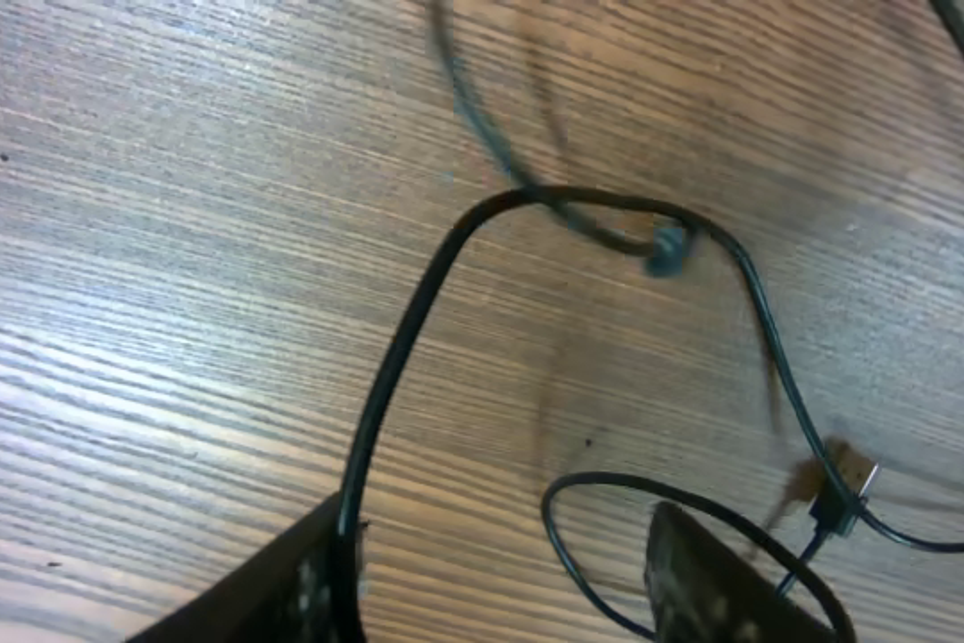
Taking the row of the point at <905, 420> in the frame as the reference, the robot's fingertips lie below it.
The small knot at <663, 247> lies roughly 10.6 cm from the fingertips.
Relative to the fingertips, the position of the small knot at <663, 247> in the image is higher.
